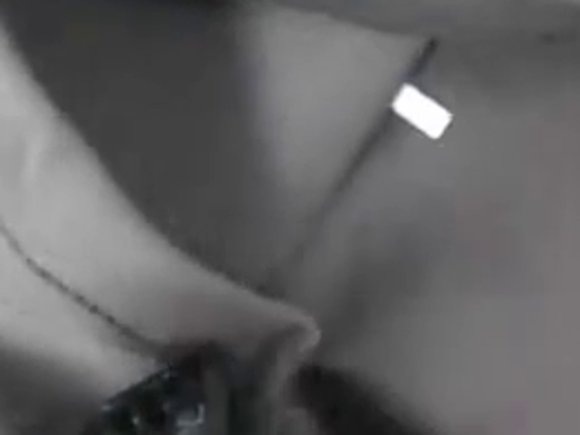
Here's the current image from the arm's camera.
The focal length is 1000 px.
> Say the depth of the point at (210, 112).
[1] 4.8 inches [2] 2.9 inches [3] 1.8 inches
[1]
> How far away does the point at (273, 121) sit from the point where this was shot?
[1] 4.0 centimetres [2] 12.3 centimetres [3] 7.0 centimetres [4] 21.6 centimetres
[2]
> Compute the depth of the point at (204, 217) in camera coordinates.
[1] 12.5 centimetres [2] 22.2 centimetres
[1]
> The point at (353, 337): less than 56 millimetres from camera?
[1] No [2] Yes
[1]
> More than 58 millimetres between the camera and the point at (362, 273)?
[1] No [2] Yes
[2]
